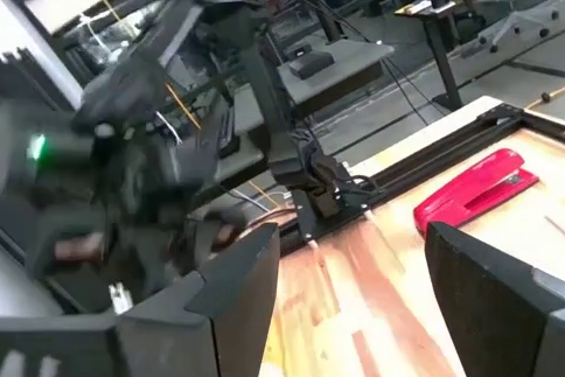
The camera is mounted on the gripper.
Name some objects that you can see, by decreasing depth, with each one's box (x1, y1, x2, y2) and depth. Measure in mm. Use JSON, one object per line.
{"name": "gray desk", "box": [235, 40, 393, 135], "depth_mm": 1068}
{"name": "red stapler", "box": [413, 148, 538, 235], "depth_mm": 512}

